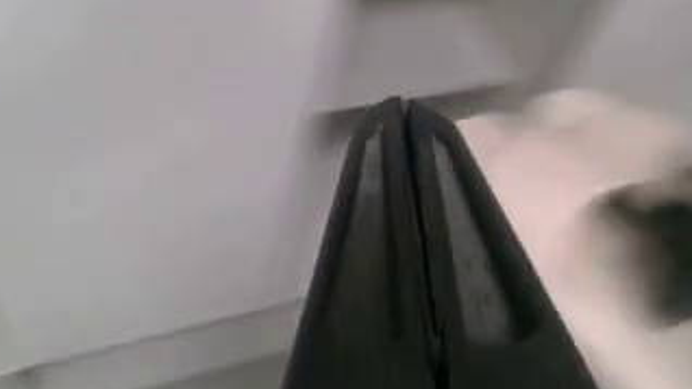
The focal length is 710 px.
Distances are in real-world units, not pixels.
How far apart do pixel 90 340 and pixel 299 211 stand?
0.449ft

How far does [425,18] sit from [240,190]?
20.1 centimetres

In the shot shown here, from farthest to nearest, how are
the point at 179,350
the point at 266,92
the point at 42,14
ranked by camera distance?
1. the point at 179,350
2. the point at 266,92
3. the point at 42,14

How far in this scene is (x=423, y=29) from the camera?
470 mm

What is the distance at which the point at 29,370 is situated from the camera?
39.1 cm

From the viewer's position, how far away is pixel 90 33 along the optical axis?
26.0 cm

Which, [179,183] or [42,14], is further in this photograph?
[179,183]

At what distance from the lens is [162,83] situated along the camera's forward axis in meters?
0.291

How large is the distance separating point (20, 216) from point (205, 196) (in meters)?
0.085

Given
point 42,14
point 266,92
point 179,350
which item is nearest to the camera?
point 42,14

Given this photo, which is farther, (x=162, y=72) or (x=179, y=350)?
(x=179, y=350)

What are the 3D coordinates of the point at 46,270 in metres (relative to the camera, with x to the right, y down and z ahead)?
(-0.144, 0.036, 0.338)

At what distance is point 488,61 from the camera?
46.7 centimetres

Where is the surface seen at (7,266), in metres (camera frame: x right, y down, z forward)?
(-0.157, 0.033, 0.323)

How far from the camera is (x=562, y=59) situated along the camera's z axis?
419 mm

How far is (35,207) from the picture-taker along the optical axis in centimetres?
30.6

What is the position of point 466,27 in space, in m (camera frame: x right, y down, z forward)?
(0.082, -0.116, 0.480)

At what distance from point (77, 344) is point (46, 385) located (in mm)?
40

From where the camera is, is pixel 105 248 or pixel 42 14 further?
pixel 105 248

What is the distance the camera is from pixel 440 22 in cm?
47.9

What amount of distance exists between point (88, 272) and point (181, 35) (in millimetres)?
141

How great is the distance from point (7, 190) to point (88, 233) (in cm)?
4.9

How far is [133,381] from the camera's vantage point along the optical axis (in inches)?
17.70
